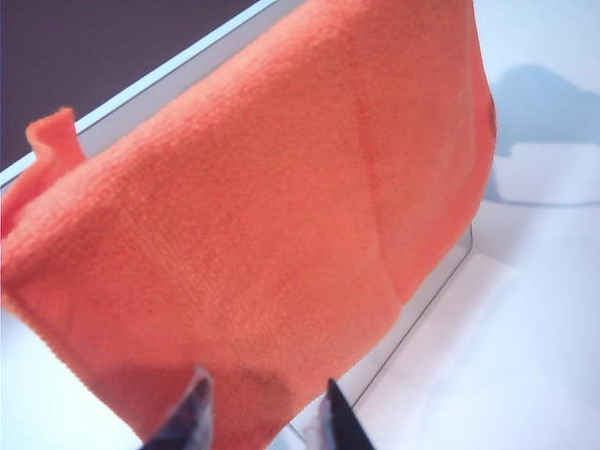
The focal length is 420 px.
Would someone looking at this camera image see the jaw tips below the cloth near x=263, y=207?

Yes

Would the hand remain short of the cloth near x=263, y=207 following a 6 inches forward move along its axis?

No

